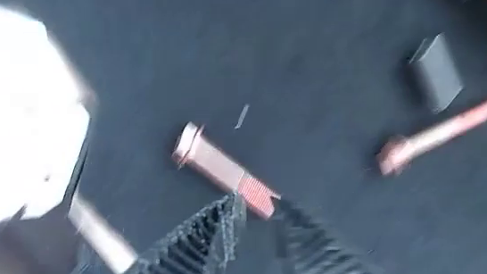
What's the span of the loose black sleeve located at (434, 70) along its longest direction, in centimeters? Approximately 4.4cm.
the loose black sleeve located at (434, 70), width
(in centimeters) Approximately 2.4cm.
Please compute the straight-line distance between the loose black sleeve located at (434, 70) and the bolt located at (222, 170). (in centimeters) Approximately 14.7cm.
